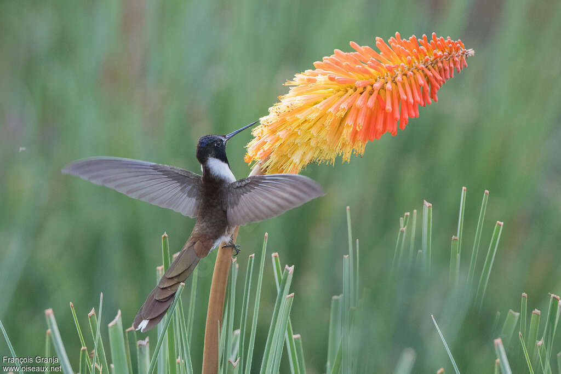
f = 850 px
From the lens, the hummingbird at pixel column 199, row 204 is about 46 cm away.
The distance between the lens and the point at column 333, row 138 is 42 cm.
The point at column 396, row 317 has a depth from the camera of 49 cm.
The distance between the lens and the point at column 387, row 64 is 42 cm.
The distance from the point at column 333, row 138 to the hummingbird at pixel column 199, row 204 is 9 cm.
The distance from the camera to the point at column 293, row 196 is 39 cm.
